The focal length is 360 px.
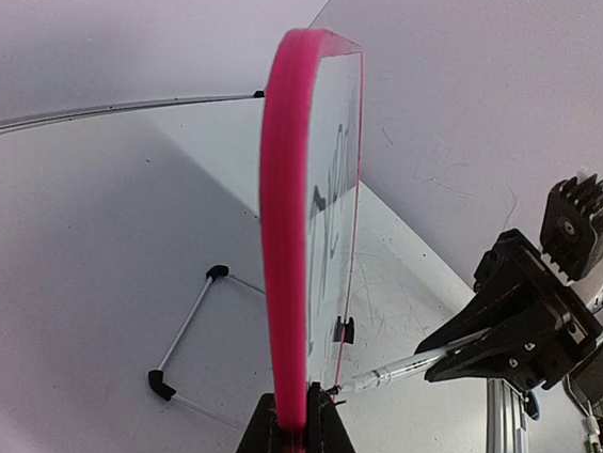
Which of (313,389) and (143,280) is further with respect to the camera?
(143,280)

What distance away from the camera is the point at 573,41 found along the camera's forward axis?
20.99 inches

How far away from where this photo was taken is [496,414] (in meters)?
0.468

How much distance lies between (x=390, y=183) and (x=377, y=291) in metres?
0.354

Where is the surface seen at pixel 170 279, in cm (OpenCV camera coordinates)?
(-12.3, 5.0, 32.5)

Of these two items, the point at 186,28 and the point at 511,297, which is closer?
the point at 511,297

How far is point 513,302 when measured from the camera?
0.636ft

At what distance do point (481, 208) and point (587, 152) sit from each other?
0.279m

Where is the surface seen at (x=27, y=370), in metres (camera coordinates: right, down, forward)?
(-0.189, 0.100, 0.188)

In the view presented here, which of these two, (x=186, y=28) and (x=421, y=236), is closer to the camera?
(x=186, y=28)

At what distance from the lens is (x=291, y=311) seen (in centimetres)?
5.9

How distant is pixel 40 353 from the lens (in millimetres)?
202

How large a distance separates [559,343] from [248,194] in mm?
416

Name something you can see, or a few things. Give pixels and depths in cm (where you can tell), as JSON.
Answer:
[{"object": "wire stand", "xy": [158, 383]}, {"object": "marker", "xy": [403, 369], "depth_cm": 17.0}]

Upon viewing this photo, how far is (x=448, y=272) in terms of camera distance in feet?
2.439

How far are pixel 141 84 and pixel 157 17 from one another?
4.62 inches

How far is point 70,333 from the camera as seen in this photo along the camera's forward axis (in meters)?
0.228

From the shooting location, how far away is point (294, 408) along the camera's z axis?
71 mm
